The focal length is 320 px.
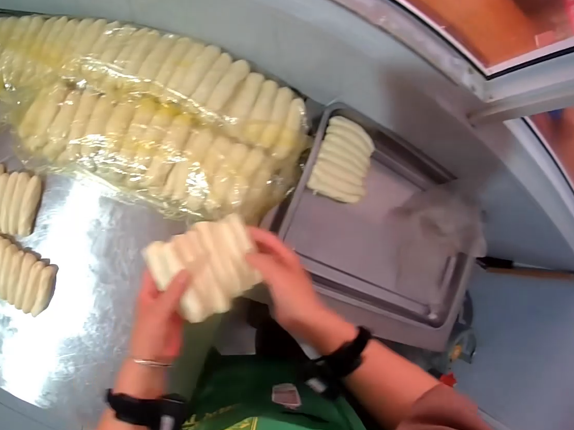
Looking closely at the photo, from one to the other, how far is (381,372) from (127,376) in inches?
12.16

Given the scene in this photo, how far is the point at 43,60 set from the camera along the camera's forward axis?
14.67 inches

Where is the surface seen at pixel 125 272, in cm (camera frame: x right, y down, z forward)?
(-27.8, 9.8, 49.5)

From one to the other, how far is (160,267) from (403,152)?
54.1 centimetres

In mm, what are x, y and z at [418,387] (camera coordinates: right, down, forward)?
(173, 210, 333)

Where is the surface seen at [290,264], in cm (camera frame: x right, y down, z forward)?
(0.4, 6.3, 40.3)

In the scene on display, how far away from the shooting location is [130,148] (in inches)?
17.16

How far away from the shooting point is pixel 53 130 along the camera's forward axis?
394mm

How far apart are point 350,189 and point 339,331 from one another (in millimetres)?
293

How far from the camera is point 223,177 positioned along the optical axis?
47.9 cm

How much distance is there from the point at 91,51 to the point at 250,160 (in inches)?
13.04

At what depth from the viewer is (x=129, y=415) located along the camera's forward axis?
0.941ft

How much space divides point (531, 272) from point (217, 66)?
1531mm

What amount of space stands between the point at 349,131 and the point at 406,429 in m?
0.503

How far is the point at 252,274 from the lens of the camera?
444mm

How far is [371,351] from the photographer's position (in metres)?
0.365

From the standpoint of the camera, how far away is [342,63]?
0.457 meters

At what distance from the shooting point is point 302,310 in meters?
0.378
